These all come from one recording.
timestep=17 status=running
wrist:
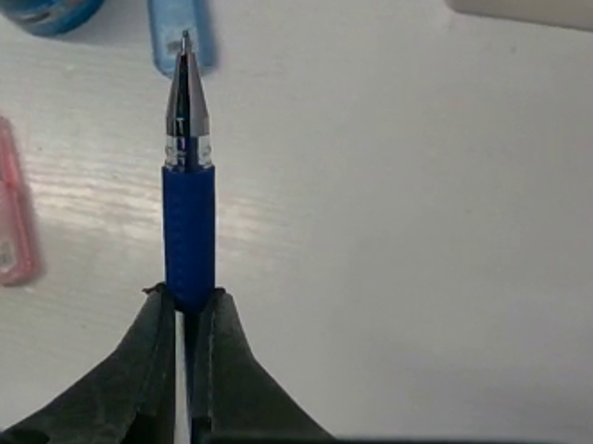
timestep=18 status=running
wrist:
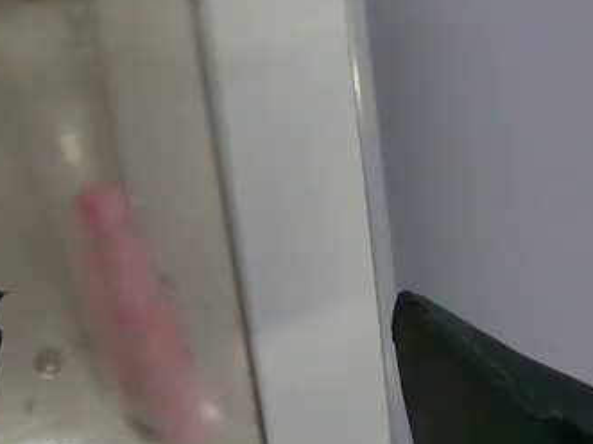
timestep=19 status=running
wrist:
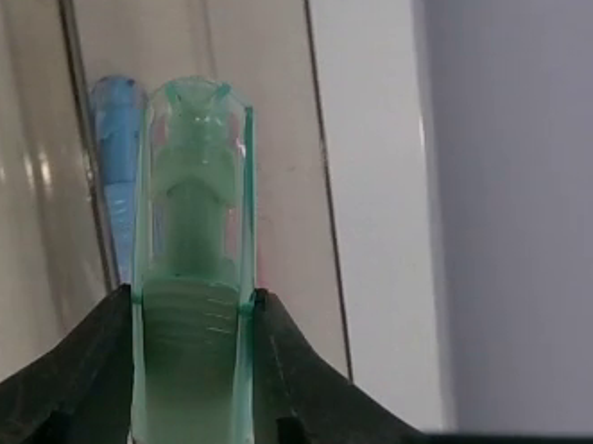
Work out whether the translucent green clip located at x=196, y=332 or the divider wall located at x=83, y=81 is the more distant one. The divider wall
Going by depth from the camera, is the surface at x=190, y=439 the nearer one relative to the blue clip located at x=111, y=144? Yep
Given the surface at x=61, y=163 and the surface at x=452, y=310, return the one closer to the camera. The surface at x=61, y=163
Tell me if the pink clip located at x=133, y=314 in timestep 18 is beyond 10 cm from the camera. Yep
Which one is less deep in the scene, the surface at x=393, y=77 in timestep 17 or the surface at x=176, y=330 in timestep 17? The surface at x=176, y=330 in timestep 17
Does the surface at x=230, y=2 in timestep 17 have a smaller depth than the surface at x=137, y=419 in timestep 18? Nope
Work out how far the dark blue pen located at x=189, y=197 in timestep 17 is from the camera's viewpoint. 13.5 cm
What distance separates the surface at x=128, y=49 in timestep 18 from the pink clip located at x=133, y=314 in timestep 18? 8.6 cm
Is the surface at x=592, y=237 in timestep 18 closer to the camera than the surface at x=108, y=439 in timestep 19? Nope
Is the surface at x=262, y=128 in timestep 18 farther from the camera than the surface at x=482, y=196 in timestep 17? Nope
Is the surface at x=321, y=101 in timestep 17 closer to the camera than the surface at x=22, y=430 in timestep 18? Nope
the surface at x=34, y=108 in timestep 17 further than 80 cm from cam Nope
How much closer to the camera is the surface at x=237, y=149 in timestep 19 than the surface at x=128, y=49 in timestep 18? 8.7 cm
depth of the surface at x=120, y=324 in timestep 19 11.9 cm
